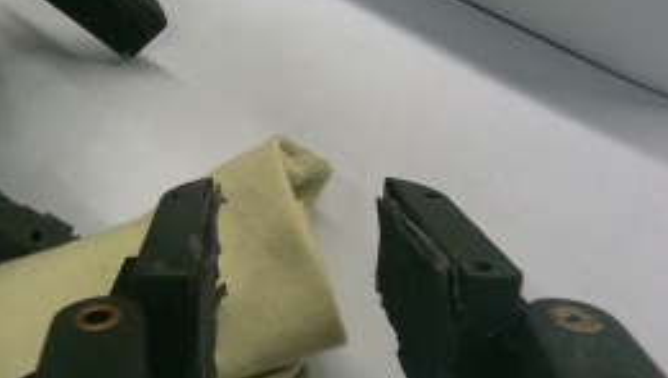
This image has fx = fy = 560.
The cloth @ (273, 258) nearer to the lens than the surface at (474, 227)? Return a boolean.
False
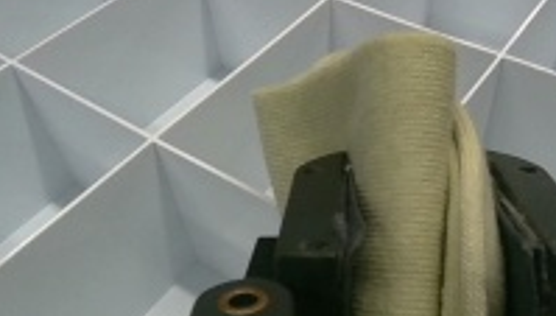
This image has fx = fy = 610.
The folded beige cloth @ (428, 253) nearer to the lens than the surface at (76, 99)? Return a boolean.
True
